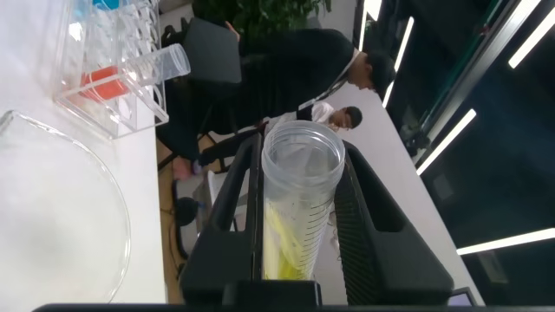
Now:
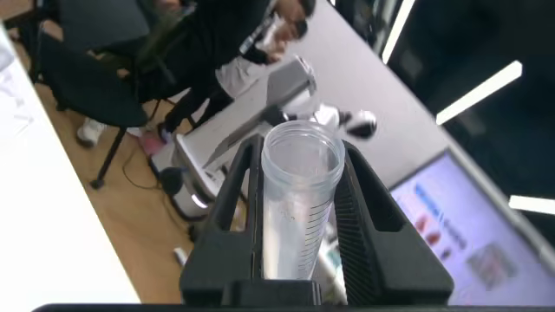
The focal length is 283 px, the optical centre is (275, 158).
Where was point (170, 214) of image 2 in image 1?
[170, 247]
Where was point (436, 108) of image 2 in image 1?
[459, 239]
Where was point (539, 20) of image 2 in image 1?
out of view
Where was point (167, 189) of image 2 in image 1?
[178, 218]
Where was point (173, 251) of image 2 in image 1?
hidden
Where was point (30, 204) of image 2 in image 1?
[120, 193]
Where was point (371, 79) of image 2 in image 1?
[404, 187]
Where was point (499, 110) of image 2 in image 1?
[528, 266]
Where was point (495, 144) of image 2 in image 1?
[517, 301]
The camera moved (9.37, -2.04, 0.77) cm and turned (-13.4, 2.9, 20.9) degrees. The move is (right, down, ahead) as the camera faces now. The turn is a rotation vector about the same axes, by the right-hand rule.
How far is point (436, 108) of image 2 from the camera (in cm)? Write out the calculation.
Match in image 1: (459, 239)
Lens distortion: small
Without the rotation = (459, 239) rotated by (13.4, -2.9, -20.9) degrees = (442, 106)
Shift in x = 442 − 436 = 6 px, too small to triangulate
Depth by eye ≈ 414.3 cm
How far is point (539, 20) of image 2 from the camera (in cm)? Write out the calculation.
Match in image 1: out of view, so can't triangulate
Depth by eye ≈ 269.3 cm
